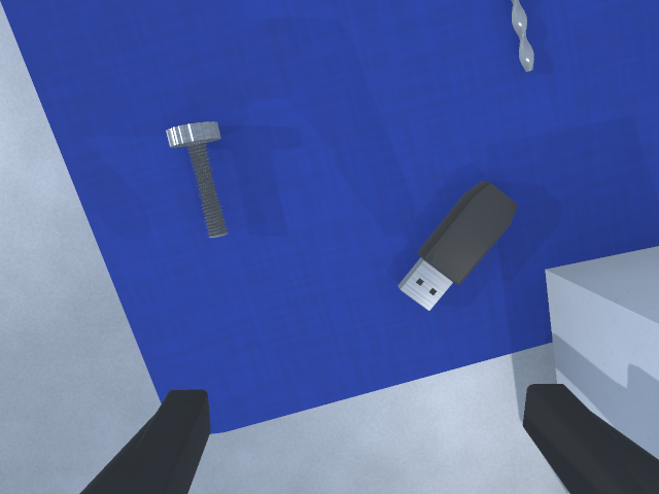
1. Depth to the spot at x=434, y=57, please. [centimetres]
Approx. 12.9 cm.
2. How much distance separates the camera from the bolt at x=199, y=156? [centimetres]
Approx. 12.4 cm.
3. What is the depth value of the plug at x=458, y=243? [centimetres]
Approx. 13.1 cm.
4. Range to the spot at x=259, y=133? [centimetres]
Approx. 13.2 cm.
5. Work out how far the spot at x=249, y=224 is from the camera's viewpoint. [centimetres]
Approx. 13.7 cm.
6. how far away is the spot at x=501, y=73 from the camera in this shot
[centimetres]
Approx. 13.1 cm.
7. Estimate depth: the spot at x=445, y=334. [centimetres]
Approx. 14.7 cm.
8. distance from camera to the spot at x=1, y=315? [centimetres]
Approx. 14.1 cm.
